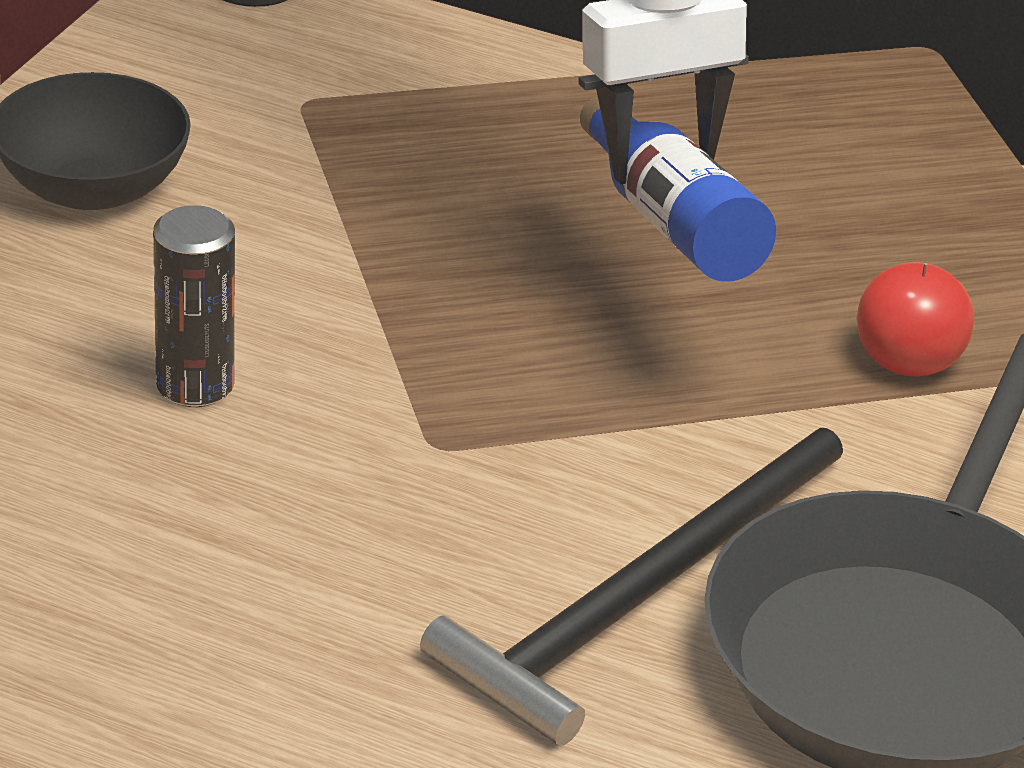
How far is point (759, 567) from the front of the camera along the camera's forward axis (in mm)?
1744

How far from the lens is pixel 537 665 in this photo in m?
1.665

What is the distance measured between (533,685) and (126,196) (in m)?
0.569

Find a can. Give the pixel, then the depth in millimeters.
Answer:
(194, 305), 1814 millimeters

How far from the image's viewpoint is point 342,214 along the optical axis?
6.770ft

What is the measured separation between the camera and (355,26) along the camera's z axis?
7.483 ft

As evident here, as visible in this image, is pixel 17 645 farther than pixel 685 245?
No

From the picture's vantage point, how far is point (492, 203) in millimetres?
2088

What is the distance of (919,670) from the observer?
5.595ft

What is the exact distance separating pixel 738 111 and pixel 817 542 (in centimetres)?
54.7

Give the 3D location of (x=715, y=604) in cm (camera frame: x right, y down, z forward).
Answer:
(12.4, 13.4, 169.1)

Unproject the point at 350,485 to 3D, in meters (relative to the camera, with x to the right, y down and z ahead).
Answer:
(-0.106, 0.067, 1.817)

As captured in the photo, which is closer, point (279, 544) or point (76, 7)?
point (279, 544)

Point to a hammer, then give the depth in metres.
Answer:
[615, 597], 1.711 metres

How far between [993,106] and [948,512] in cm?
77.0

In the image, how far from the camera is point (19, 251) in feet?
6.563

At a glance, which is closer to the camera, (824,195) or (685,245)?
(685,245)

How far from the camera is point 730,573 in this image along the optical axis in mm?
1721

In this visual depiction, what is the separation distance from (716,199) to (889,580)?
10.64 inches
